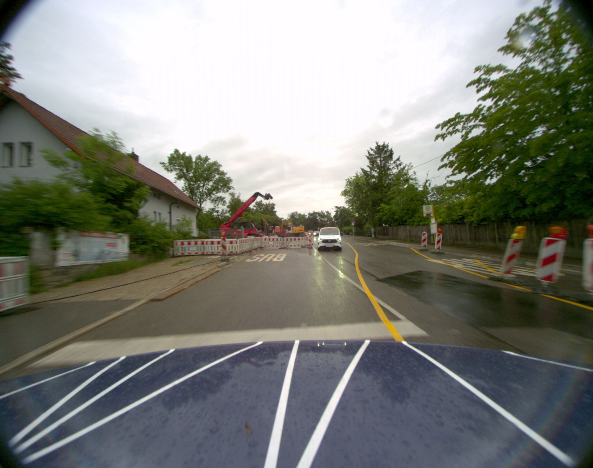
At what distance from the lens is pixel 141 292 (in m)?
6.05

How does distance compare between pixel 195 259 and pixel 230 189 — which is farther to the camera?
pixel 230 189

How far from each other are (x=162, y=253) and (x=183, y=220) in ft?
19.7

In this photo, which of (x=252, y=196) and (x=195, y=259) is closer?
(x=195, y=259)

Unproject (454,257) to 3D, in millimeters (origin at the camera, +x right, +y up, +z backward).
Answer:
(9119, -1232, -12124)

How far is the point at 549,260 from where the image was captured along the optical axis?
485 cm

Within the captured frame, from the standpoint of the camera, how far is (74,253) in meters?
6.69

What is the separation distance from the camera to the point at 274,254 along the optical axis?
1605 centimetres

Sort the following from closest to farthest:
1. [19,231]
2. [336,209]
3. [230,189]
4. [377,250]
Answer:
[19,231] → [377,250] → [230,189] → [336,209]

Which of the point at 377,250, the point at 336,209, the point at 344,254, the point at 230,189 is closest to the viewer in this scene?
the point at 344,254

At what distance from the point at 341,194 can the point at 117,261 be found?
43.2m

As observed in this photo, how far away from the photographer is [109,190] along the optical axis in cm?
870

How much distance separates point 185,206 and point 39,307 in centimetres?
1694

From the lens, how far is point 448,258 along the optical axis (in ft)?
37.8

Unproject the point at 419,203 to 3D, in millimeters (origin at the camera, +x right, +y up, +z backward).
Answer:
(11575, 3154, -19852)

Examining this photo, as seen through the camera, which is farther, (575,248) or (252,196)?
(252,196)

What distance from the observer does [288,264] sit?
11056mm

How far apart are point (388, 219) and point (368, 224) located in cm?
1380

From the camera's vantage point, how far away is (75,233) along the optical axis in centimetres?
636

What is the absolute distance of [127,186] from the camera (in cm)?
935

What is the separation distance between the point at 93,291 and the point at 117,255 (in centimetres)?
292

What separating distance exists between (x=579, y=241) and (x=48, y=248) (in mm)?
18869

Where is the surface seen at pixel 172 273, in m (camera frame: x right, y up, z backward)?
(-5.26, -1.54, -8.73)
